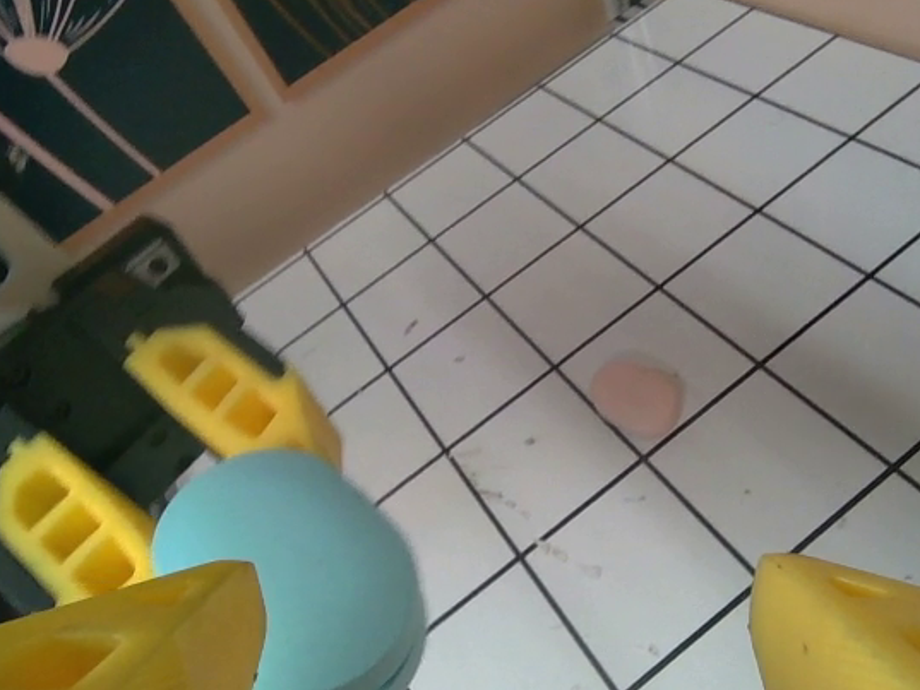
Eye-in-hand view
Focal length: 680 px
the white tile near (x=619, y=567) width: 9.2 cm
